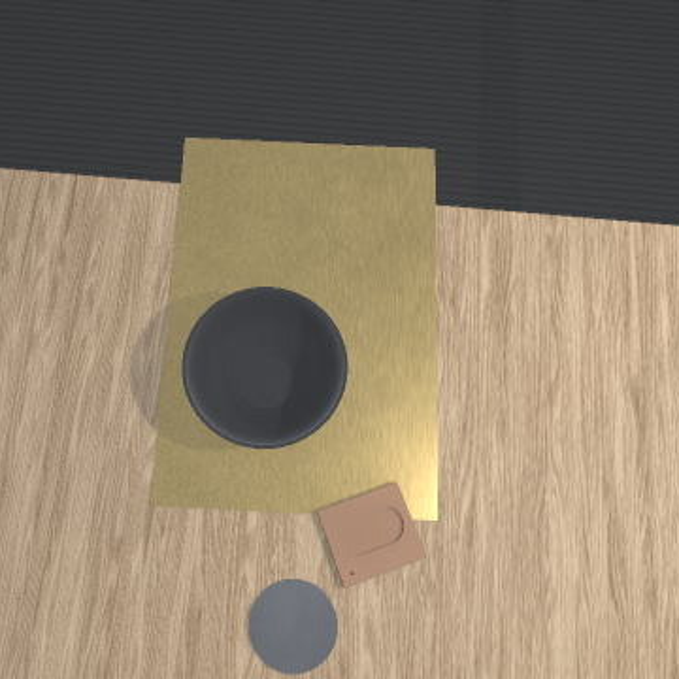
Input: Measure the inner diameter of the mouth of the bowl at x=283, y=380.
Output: 150 mm
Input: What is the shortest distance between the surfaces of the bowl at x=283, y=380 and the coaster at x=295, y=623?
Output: 136 mm
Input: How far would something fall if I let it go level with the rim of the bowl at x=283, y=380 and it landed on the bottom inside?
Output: 79 mm
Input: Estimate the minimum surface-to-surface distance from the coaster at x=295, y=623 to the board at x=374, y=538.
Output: 18 mm
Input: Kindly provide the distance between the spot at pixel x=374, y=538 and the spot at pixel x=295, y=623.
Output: 112 mm
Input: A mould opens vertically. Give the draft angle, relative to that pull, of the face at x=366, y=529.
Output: 90°
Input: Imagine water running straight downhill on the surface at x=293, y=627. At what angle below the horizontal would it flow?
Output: 0°
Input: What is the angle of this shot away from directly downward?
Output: 16°
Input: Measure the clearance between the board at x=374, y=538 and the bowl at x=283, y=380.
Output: 81 mm
